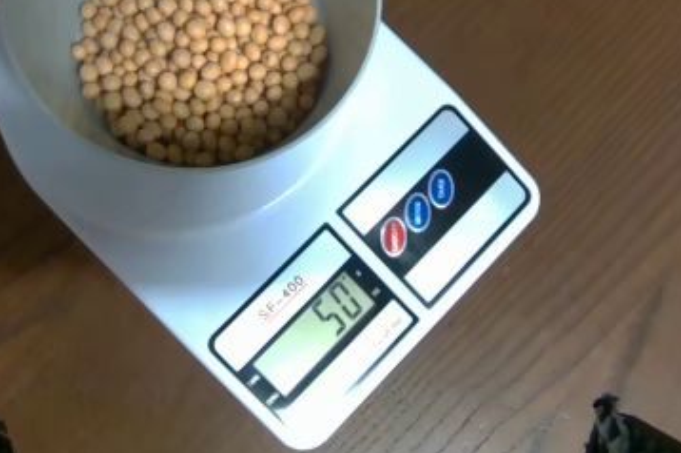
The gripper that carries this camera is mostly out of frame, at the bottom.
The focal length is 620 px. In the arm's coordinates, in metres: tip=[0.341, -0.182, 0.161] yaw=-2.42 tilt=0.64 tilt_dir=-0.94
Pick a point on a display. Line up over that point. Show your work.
Display: at (345, 303)
Spot straight below the gripper: (270, 383)
Gap right in the image ≈ 0.029 m
Gap up in the image ≈ 0.032 m
Image right, in the arm's axes = (cos(yaw), sin(yaw)) = (cos(-2.42), sin(-2.42)) = (-0.751, -0.661)
Image up, in the arm's axes = (-sin(yaw), cos(yaw)) = (0.661, -0.751)
Move = gap right * image right + gap up * image up = 0.029 * (-0.751, -0.661) + 0.032 * (0.661, -0.751) = (-0.001, -0.043) m
Goal = tip + move = (0.341, -0.182) + (-0.001, -0.043) = (0.340, -0.225) m
Distance to move = sqrt((-0.001)^2 + (-0.043)^2) = 0.043 m
Lined up to begin with (within 0.02 m)? 0.043 >= 0.02, so no
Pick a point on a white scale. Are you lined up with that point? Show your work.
White scale: at (299, 294)
Spot straight below the gripper: (270, 383)
Gap right in the image ≈ 0.011 m
Gap up in the image ≈ 0.035 m
Image right, in the arm's axes = (cos(yaw), sin(yaw)) = (cos(-2.42), sin(-2.42)) = (-0.751, -0.661)
Image up, in the arm's axes = (-sin(yaw), cos(yaw)) = (0.661, -0.751)
Move = gap right * image right + gap up * image up = 0.011 * (-0.751, -0.661) + 0.035 * (0.661, -0.751) = (0.015, -0.034) m
Goal = tip + move = (0.341, -0.182) + (0.015, -0.034) = (0.356, -0.216) m
Distance to move = sqrt(0.015^2 + (-0.034)^2) = 0.037 m
Lined up (within 0.02 m)? 0.037 >= 0.02, so no
